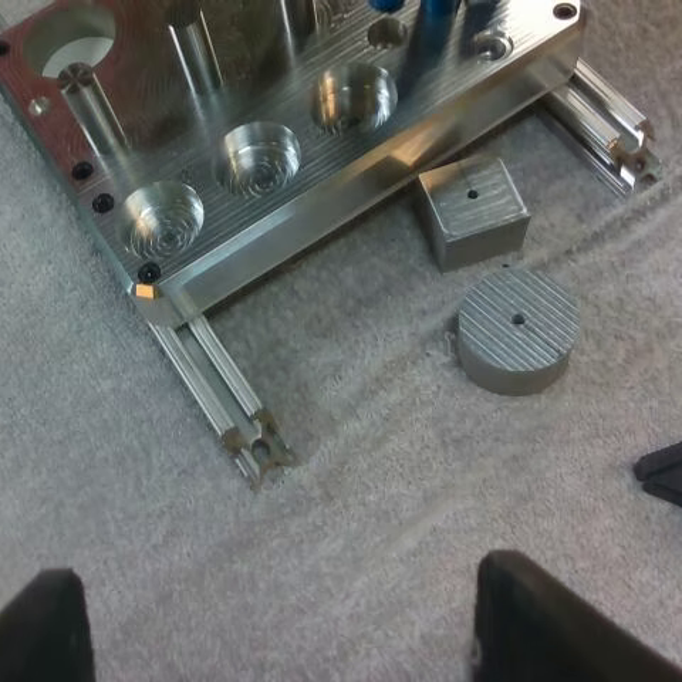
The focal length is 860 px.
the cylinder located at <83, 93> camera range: 38 cm
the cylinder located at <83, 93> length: 4 cm
